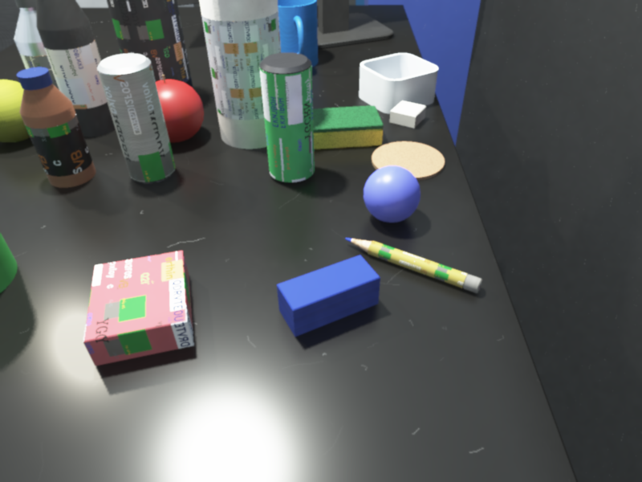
camera range to the box at (139,308) (cm) = 37.8
farther object (the point at (156,320) | the tray at (400,88)) = tray at (400,88)
the point at (446,101) range from camera (cm) = 200.5
the box at (139,308)–the sponge at (347,127) distance (cm) = 34.8
distance to the point at (405,38) minus distance to the point at (187,332) (cm) = 59.6
farther of the sponge at (347,127) and the point at (56,91) = sponge at (347,127)
shallower of the point at (163,331) and the point at (204,189) = point at (163,331)
real distance the tray at (400,88) to the point at (163,331) (cm) = 47.9
